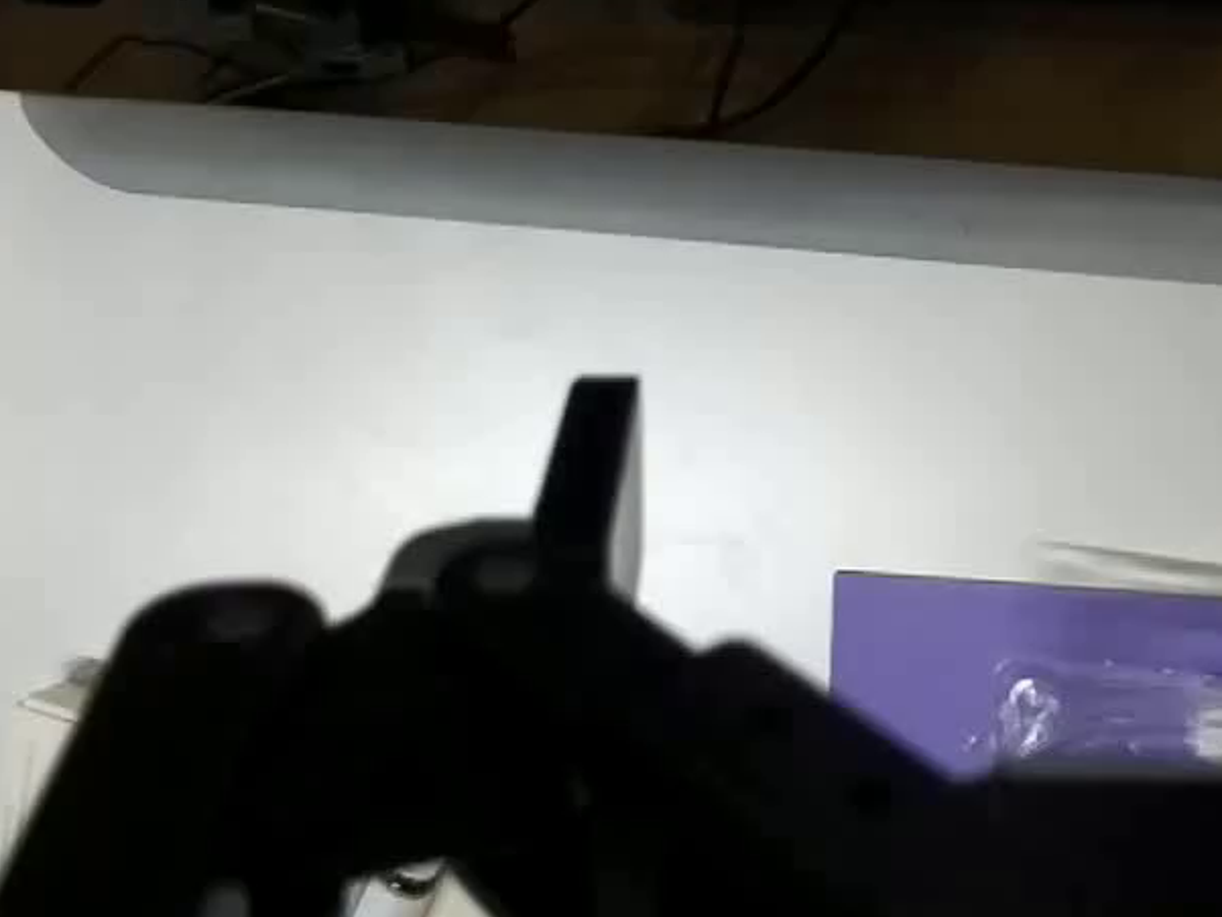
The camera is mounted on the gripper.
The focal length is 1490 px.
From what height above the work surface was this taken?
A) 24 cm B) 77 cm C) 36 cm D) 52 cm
D) 52 cm

